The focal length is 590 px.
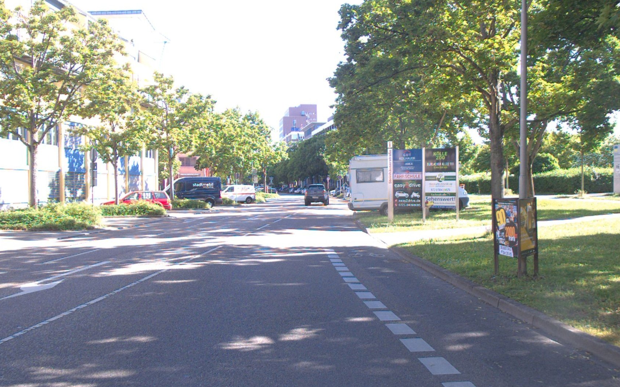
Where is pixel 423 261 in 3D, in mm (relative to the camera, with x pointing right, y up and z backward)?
(2297, -1318, -11979)

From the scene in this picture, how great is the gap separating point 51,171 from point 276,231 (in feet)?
81.7

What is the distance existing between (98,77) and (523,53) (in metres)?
20.3

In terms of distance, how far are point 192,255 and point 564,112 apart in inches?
435

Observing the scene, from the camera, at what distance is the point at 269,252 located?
14.4 m

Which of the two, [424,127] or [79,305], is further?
[424,127]

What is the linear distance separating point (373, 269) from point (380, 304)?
3.47m

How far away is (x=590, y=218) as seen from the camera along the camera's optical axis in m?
21.8

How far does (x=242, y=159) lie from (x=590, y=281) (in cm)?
6099

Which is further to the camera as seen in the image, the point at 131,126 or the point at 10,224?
the point at 131,126

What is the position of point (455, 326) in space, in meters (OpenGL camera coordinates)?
(1.65, -1.44, -6.72)

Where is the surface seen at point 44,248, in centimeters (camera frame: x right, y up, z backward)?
(-779, -155, -1734)

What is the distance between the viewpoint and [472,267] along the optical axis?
1049 centimetres

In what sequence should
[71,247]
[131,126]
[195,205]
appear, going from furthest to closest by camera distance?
1. [195,205]
2. [131,126]
3. [71,247]

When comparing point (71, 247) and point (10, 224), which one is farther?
point (10, 224)

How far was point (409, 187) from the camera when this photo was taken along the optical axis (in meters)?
23.9

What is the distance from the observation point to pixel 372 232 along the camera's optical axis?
2058cm

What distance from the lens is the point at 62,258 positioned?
47.9 ft

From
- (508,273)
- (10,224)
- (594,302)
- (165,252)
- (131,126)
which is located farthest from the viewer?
(131,126)

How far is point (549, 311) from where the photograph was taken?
7010 millimetres

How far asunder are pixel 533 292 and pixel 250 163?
64.0m

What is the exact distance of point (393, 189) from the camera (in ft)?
78.9

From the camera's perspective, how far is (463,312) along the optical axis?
297 inches
